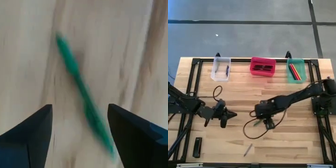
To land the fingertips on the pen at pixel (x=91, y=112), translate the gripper 14 mm to the right, 28 mm down and 43 mm forward.
